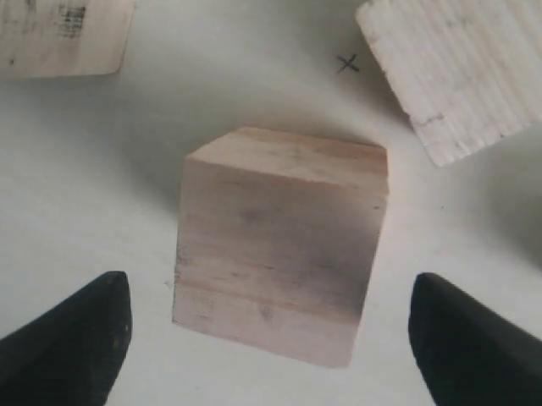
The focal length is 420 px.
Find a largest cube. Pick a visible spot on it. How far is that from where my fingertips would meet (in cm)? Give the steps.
Where the fingertips would meet: at (267, 297), depth ≈ 12.0 cm
Largest cube: at (283, 209), depth ≈ 11.9 cm
Ahead = object depth - fingertip depth = 11.9 - 12.0 = -0.1 cm
Right of the fingertips ≈ 0.4 cm
Down from the fingertips ≈ -2.5 cm
Straight-line distance = √(ahead² + right² + down²) = √((-0.1)² + 0.4² + (-2.5)²) = 2.5 cm
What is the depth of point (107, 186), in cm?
20.8
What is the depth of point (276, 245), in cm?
12.3
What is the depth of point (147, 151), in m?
0.197
